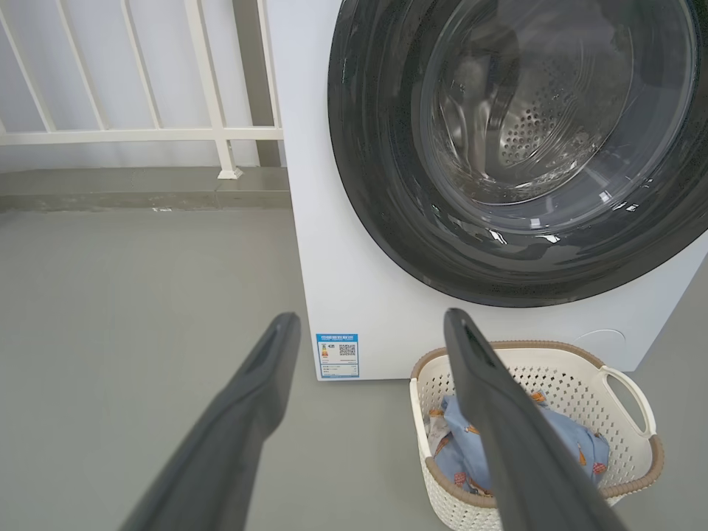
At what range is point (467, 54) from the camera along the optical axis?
1.228ft

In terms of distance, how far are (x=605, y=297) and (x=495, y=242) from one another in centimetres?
22.7

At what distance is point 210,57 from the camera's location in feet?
3.378

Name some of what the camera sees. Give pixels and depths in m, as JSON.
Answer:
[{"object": "basket", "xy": [619, 458], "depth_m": 0.439}, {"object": "white railing", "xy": [95, 135], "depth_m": 1.161}, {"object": "door", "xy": [368, 185], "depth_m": 0.396}]

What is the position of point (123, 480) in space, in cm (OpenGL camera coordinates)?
(-31.5, -29.5, -51.6)

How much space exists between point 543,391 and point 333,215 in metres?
0.425

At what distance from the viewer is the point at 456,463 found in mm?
460

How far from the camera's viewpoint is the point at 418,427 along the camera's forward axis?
16.01 inches

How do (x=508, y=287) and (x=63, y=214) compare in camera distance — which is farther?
(x=63, y=214)

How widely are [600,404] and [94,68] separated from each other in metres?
1.469

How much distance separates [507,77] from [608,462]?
1.664 feet

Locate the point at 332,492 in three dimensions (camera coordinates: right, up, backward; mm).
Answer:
(-29, -304, -493)

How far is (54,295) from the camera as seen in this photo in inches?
33.82

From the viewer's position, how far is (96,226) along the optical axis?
112.5cm

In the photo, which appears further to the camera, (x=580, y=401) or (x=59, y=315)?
(x=59, y=315)

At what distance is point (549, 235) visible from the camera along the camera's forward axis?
0.443m

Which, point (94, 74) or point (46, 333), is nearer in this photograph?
point (46, 333)

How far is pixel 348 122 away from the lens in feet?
1.175
